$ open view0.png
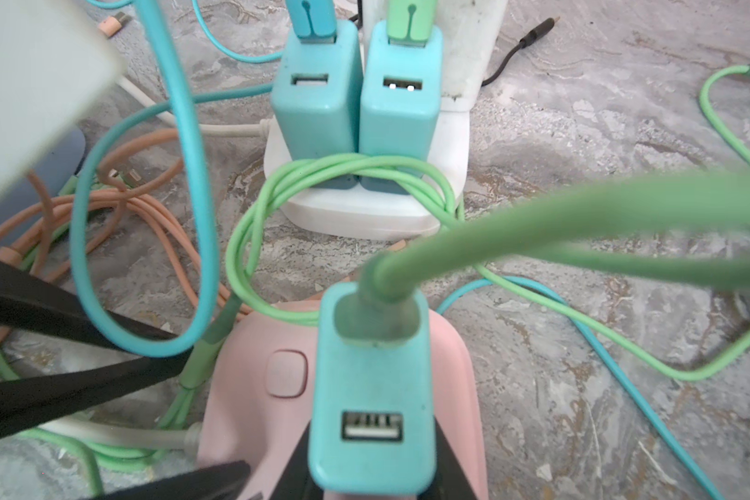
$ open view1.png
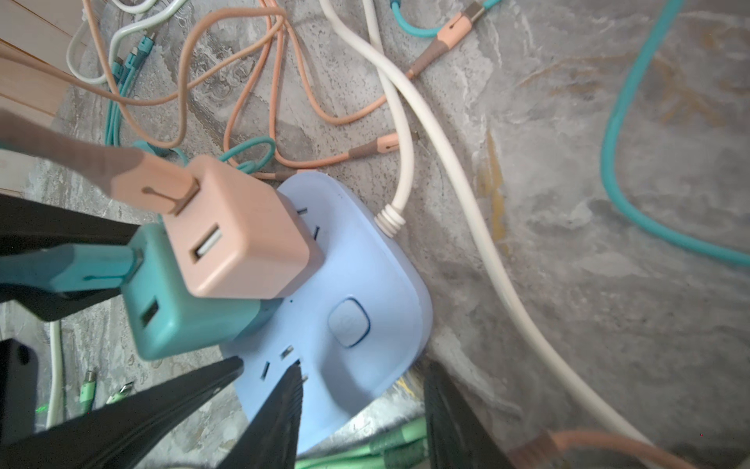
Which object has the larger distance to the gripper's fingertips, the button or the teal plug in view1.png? teal plug
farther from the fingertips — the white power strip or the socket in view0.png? white power strip
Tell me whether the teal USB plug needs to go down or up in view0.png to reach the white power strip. up
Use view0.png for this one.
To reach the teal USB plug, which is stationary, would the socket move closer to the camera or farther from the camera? closer
